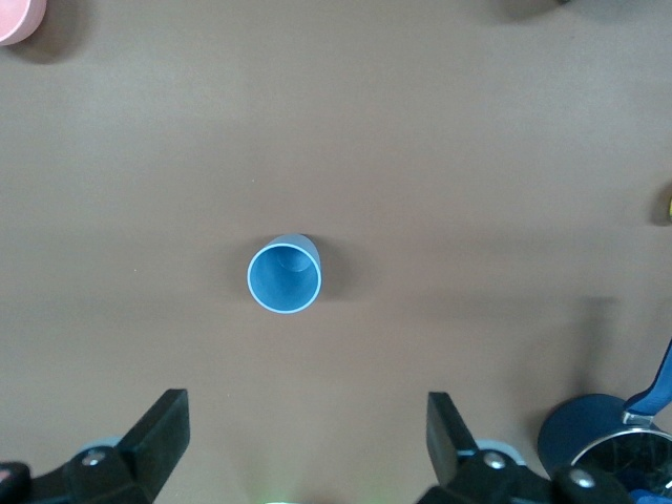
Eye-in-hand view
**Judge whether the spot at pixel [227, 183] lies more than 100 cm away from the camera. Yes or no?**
No

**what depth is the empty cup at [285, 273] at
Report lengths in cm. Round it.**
52 cm

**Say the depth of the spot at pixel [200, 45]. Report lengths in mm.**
468 mm

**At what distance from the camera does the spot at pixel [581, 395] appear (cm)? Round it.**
58 cm

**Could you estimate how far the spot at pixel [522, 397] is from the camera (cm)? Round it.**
58 cm

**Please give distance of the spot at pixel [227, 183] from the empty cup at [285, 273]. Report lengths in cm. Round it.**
14 cm

